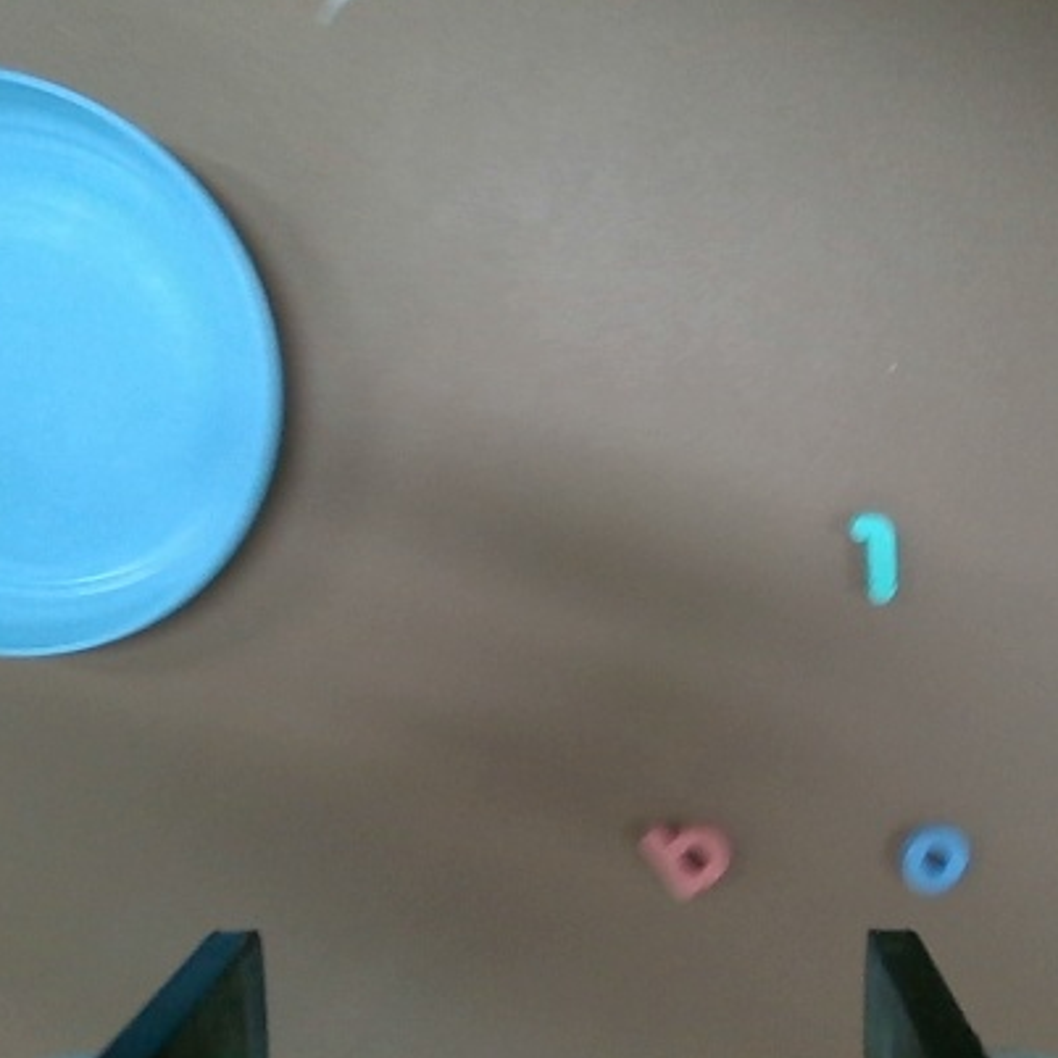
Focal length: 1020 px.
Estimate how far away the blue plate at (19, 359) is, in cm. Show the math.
Actual size ≈ 19.7 cm
Edge pixels: (32, 80), (32, 656)
Apparent size = 656 - 80 = 576 px
Depth = focal length * actual size / apparent size = 1020 * 19.7 / 576 = 34.9 cm
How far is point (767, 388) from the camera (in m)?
0.374
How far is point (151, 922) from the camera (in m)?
0.411
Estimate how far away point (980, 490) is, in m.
0.382
